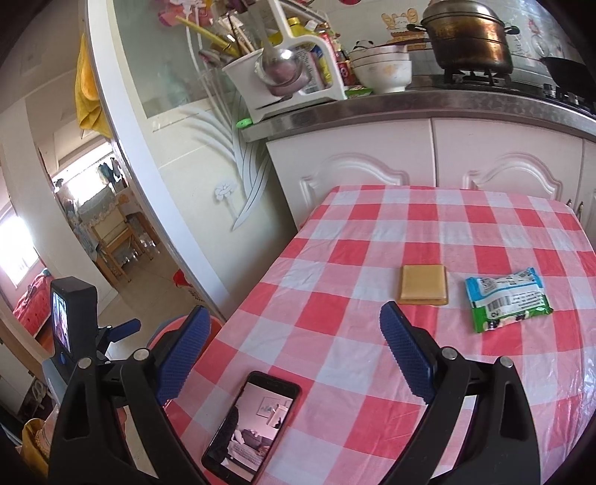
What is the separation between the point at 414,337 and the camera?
7.8cm

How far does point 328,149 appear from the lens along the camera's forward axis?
48.7cm

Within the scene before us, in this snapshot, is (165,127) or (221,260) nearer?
(165,127)

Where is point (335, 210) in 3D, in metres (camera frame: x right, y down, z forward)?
(0.081, -0.065, 0.452)

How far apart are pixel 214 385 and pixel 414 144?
52.8 cm

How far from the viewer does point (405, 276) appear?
0.849 feet

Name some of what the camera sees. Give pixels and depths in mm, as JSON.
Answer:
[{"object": "checked table", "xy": [335, 336], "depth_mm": 240}]

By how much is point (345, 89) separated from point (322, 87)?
1.98 inches

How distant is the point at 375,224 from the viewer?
0.373 meters

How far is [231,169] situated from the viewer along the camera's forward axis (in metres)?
0.583

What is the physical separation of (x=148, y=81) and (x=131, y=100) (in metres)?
0.072

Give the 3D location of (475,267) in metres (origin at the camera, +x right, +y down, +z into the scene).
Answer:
(0.238, 0.031, 0.230)

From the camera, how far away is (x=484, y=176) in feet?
1.102

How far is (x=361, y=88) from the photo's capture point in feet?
1.205

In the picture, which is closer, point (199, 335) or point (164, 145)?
point (199, 335)

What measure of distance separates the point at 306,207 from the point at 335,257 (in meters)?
0.306

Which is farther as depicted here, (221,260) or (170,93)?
(221,260)

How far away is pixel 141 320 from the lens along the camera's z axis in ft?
4.340
